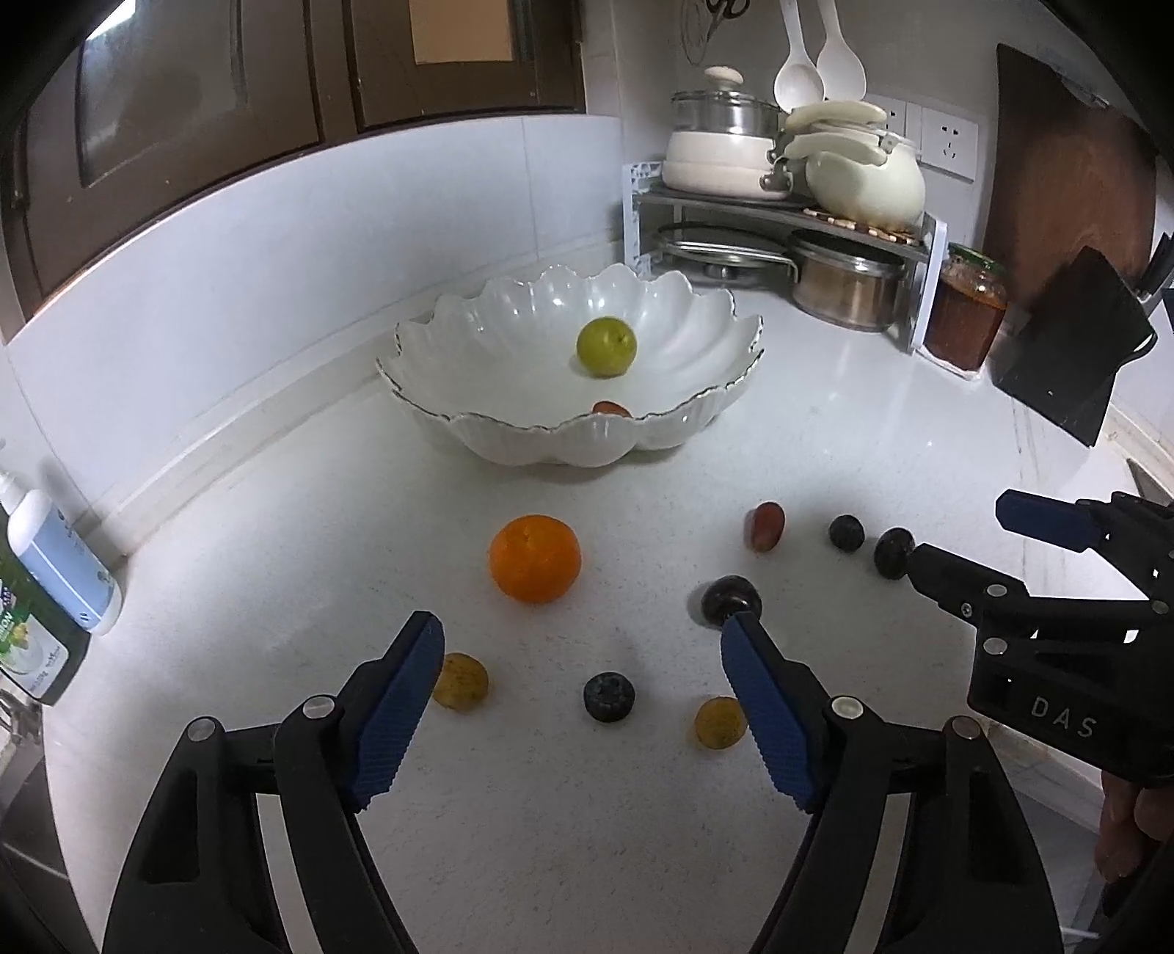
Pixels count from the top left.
Q: distance from camera to the red date?
a. 23.3 centimetres
b. 11.0 centimetres
c. 105.2 centimetres
d. 49.5 centimetres
A: a
Q: For my lab report, what is the width of the green fruit?
a. 2.3 centimetres
b. 5.0 centimetres
A: b
Q: Give the depth of the white scalloped bowl relative to the camera.
a. 172.8 centimetres
b. 80.2 centimetres
c. 37.3 centimetres
A: c
